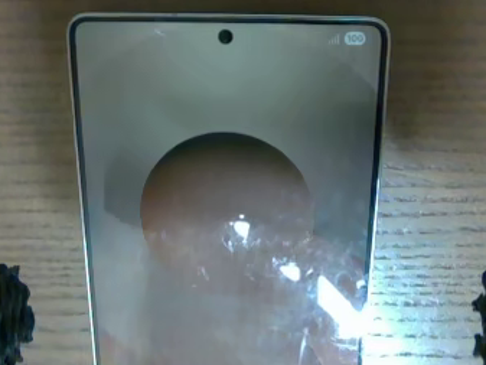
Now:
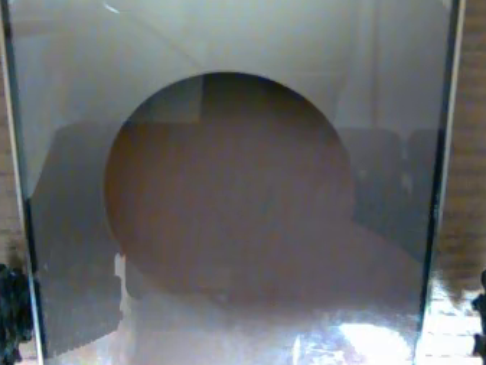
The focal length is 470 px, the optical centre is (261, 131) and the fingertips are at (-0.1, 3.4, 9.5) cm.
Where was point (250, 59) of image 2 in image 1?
[240, 123]
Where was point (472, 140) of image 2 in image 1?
[404, 176]
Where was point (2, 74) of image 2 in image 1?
[72, 129]
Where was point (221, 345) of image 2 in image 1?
[220, 326]
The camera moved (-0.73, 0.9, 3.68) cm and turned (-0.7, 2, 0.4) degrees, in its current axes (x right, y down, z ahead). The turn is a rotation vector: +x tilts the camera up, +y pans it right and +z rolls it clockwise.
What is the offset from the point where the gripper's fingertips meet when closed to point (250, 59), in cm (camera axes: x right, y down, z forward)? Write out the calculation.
In image 1: (240, 123)
Lens distortion: small
Without the rotation = (240, 123) rotated by (0.7, -2, -0.4) degrees = (223, 117)
Parallax in y = 117 - 59 = 58 px
Pixels from centre = 117 - 131 = -14 px
Depth = (focal length · move down - pixels from centre · move ahead) / parallax = (470 · 0.9 - (-14) · 3.68) / 58 = (423 - (-51.52)) / 58 = 474.52 / 58 = 8.2 cm
Right of the camera = (x - centre x) · depth / focal length = (250 - 261) · 8.2 / 470 = -0.2 cm
Down from the camera = (y - centre y) · depth / focal length = (59 - 131) · 8.2 / 470 = -1.3 cm
Offset = (right, down, depth) - fingertips = (-0.2, -1.3, 8.2) - (-0.1, 3.4, 9.5) = (-0.1, -4.7, -1.3) cm
Between the fingers? no
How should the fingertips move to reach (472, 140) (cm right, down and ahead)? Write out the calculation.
In image 1: (404, 176)
Lens distortion: small
Without the rotation = (404, 176) rotated by (0.7, -2, -0.4) degrees = (386, 169)
Parallax in x = 386 - 472 = -86 px
Pixels from centre = 386 - 261 = 125 px
Depth = (focal length · move right - pixels from centre · move ahead) / parallax = (470 · (-0.73) - 125 · 3.68) / (-86) = (-343.1 - 460) / (-86) = -803.1 / (-86) = 9.3 cm
Right of the camera = (x - centre x) · depth / focal length = (472 - 261) · 9.3 / 470 = 4.2 cm
Down from the camera = (y - centre y) · depth / focal length = (140 - 131) · 9.3 / 470 = 0.2 cm
Offset = (right, down, depth) - fingertips = (4.2, 0.2, 9.3) - (-0.1, 3.4, 9.5) = (4.3, -3.2, -0.2) cm
Between the fingers? no
